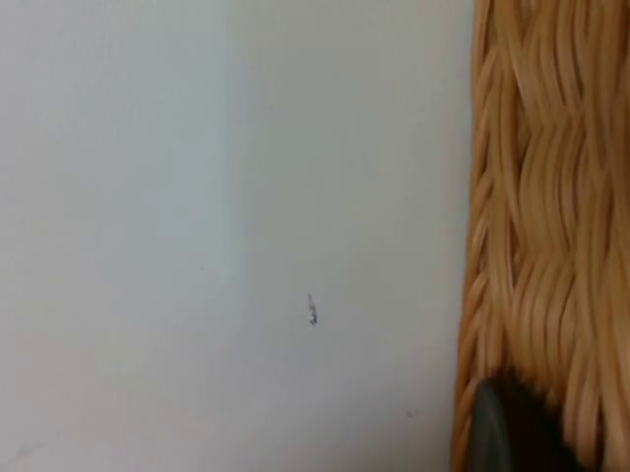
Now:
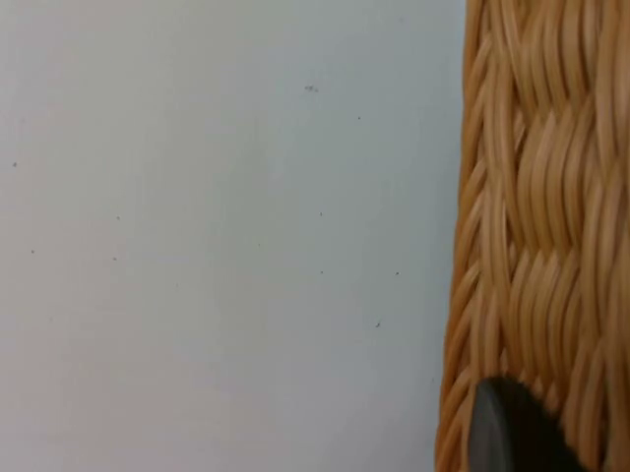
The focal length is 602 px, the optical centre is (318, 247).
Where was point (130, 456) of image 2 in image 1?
out of view
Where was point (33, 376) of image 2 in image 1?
out of view
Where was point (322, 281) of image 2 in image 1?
out of view
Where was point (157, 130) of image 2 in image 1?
out of view
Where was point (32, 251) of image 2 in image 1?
out of view
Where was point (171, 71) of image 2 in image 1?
out of view
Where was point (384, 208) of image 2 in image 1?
out of view
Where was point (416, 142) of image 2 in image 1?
out of view
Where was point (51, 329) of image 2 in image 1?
out of view
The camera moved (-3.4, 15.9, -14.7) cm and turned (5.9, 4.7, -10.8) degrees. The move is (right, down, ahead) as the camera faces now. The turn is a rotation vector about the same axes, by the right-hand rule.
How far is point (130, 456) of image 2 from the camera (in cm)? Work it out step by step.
Match in image 1: out of view, so can't triangulate
Depth ≈ 23.3 cm
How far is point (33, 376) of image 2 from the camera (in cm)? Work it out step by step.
Match in image 1: out of view, so can't triangulate
Depth ≈ 21.5 cm
